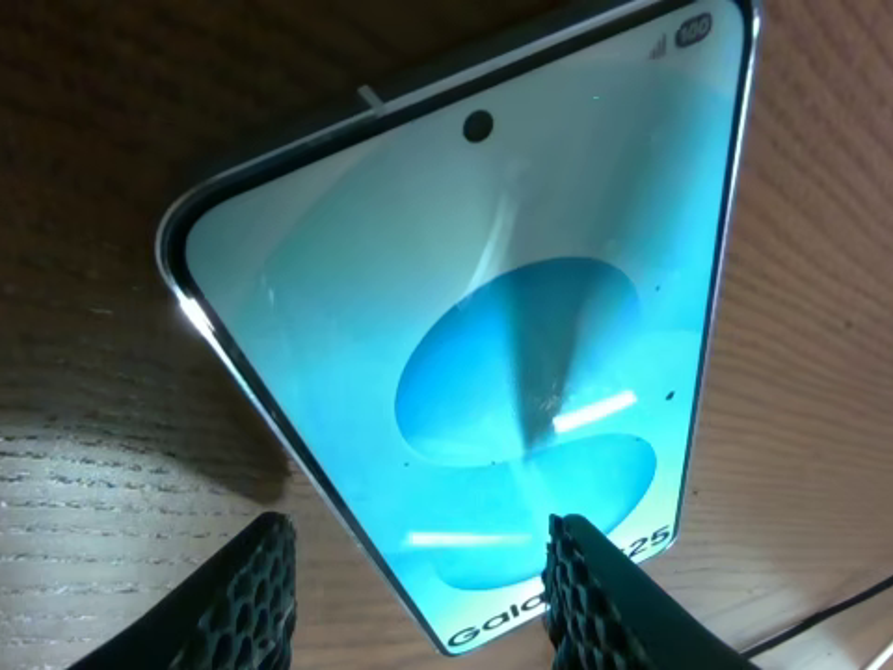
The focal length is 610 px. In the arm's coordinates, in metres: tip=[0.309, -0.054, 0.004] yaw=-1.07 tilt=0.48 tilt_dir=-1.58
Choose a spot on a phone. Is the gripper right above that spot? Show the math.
Phone: at (439, 270)
Spot straight below the gripper: (394, 513)
Gap right in the picture: about 0.005 m
Gap up in the picture: about 0.047 m
Picture right, in the arm's axes = (cos(yaw), sin(yaw)) = (cos(-1.07), sin(-1.07)) = (0.480, -0.877)
Picture up, in the arm's axes = (-sin(yaw), cos(yaw)) = (0.877, 0.480)
Move = gap right * picture right + gap up * picture up = 0.005 * (0.480, -0.877) + 0.047 * (0.877, 0.480) = (0.044, 0.018) m
Goal = tip + move = (0.309, -0.054) + (0.044, 0.018) = (0.353, -0.036) m
Distance to move = sqrt(0.044^2 + 0.018^2) = 0.048 m
Lined up (within 0.02 m)? 0.048 >= 0.02, so no
